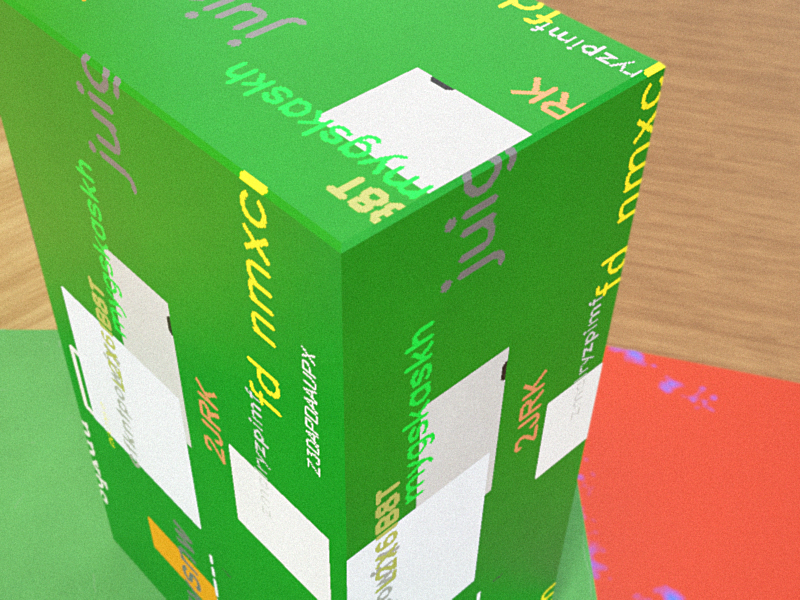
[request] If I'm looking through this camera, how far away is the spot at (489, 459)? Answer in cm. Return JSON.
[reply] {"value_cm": 20.0}
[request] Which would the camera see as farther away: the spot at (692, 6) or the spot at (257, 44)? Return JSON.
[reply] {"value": "spot at (692, 6)"}
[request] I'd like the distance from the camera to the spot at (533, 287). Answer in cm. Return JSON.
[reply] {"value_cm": 17.7}
